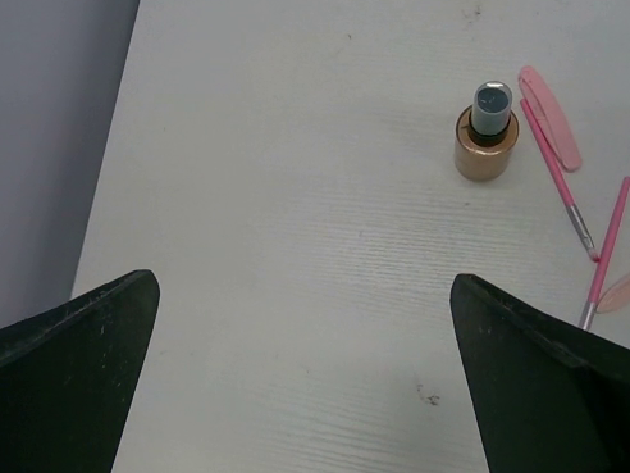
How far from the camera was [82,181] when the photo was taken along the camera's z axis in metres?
0.430

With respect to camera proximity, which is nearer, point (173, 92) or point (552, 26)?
point (552, 26)

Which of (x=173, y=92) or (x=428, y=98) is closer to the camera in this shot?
(x=428, y=98)

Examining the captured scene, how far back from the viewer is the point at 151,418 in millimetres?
361

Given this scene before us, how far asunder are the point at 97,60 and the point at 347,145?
24.4 cm

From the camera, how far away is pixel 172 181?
1.287ft

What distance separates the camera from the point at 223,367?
0.355m

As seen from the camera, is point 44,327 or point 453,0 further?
point 453,0

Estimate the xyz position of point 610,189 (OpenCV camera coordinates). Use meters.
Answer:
(0.189, -0.030, 0.314)

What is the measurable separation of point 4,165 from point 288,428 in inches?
11.20

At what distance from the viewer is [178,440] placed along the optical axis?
353 mm

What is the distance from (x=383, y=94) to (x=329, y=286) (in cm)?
14.5

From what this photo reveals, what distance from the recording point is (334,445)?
327mm

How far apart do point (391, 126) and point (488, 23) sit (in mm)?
102

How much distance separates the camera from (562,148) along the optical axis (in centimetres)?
32.1

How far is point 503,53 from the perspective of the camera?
347 millimetres

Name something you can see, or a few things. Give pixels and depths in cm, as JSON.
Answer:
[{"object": "small tan bottle", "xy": [485, 140], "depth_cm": 27.9}]

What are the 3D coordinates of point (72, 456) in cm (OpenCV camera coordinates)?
(-4.9, 4.4, 10.2)
